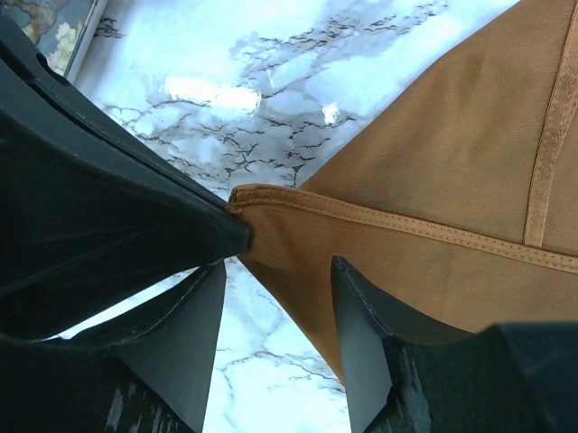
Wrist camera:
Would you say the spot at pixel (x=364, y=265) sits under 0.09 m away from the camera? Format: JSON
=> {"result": false}
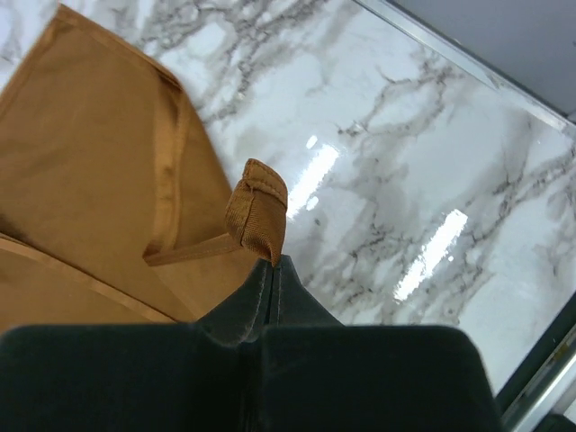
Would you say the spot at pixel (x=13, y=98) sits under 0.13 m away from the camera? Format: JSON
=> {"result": false}
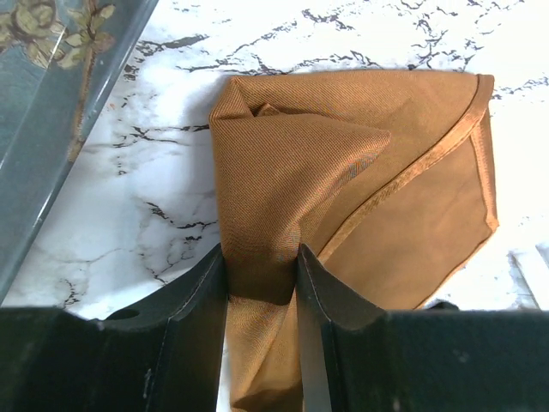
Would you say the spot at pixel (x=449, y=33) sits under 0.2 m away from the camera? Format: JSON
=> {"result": true}
